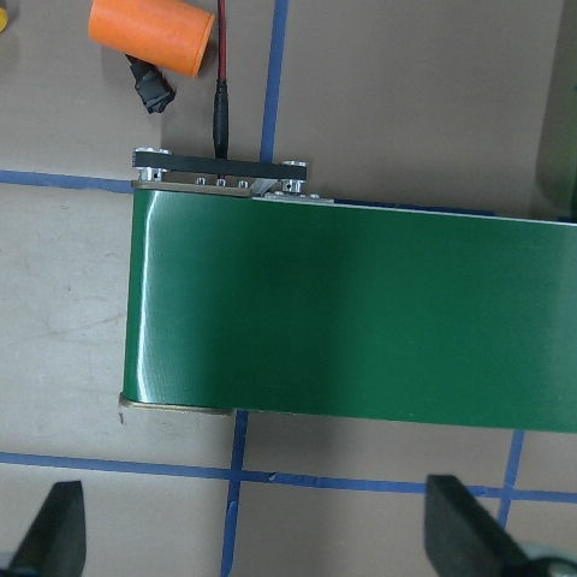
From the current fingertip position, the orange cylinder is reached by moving four centimetres left, twenty-one centimetres up and twenty-four centimetres forward.
